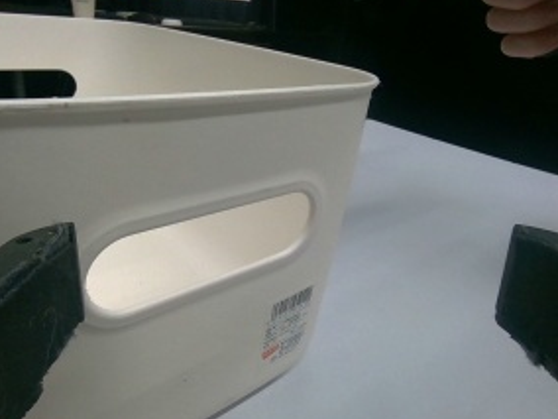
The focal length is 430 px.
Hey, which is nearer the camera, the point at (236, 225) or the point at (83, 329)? the point at (83, 329)
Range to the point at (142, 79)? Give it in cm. ~32.5 cm
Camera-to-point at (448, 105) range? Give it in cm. ~97.7 cm
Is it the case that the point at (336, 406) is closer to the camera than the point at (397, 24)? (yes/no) yes
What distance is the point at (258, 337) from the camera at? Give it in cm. ~18.7 cm
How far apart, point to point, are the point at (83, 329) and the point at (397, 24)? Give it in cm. ~110.3 cm
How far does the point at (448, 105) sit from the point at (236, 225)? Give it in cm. ~84.7 cm
